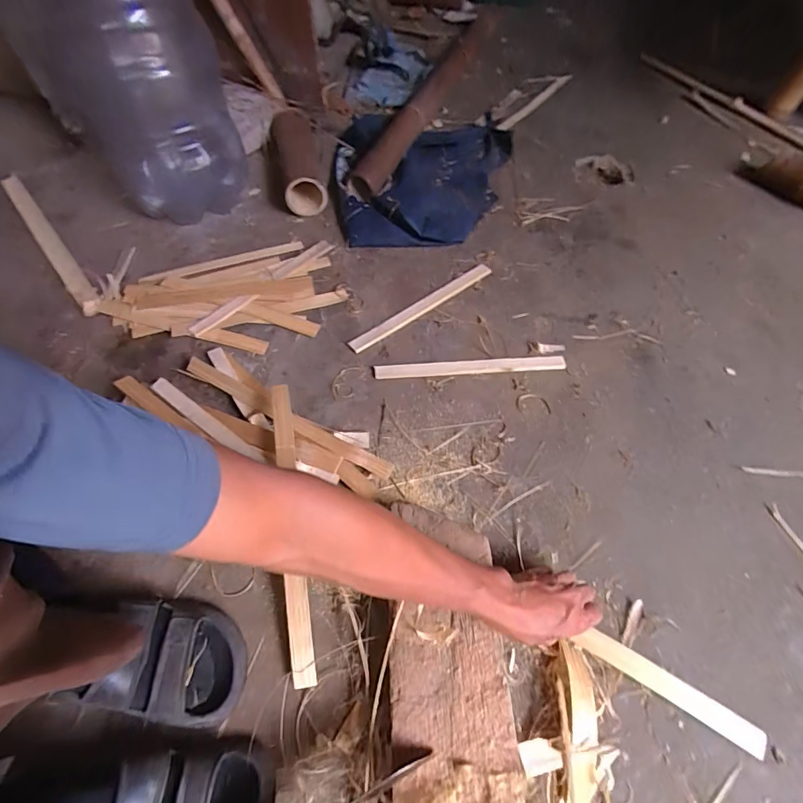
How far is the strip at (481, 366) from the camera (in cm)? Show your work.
Opposite edges: (373, 374), (565, 362)
Real span ≈ 30.9 cm
Span in the image = √((565 - 373)² + (374 - 362)²) = 192 px
Focal length ≈ 430 px
Distance from the camera = focal length × real span / span in the image = 430 × 30.9 / 192 = 69.2 cm
